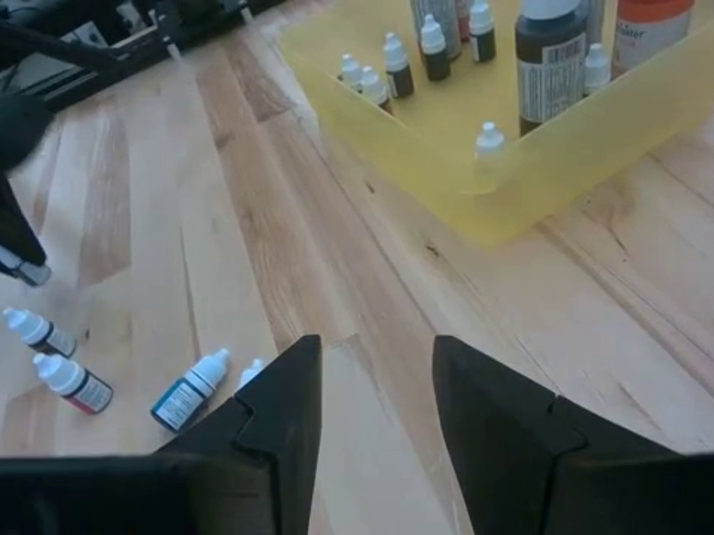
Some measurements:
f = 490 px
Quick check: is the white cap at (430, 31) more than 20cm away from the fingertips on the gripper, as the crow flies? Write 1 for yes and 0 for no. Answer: 1
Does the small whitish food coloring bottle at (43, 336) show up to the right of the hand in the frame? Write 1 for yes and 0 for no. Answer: 0
